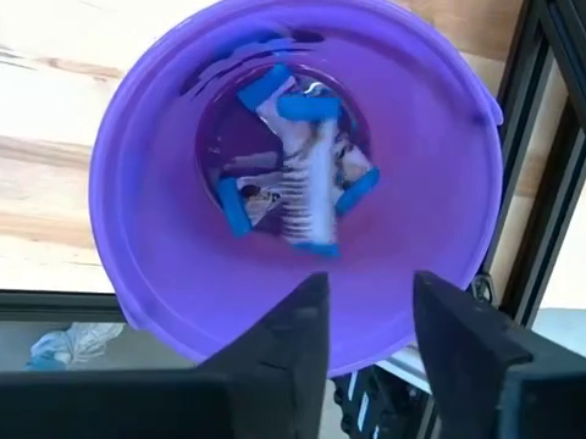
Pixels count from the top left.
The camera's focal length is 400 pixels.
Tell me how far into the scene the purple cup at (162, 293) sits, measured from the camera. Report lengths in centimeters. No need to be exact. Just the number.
16
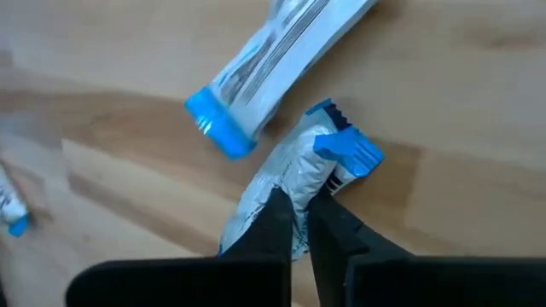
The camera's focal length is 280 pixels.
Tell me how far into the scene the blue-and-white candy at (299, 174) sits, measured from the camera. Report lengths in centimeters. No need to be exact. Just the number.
9
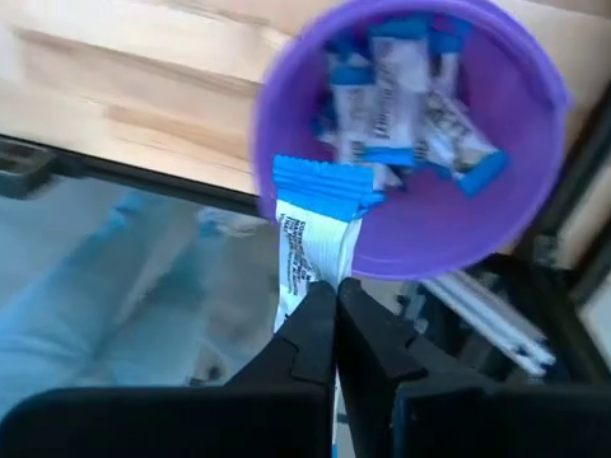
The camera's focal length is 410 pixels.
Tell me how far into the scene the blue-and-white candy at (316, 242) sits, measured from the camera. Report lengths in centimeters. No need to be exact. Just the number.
11
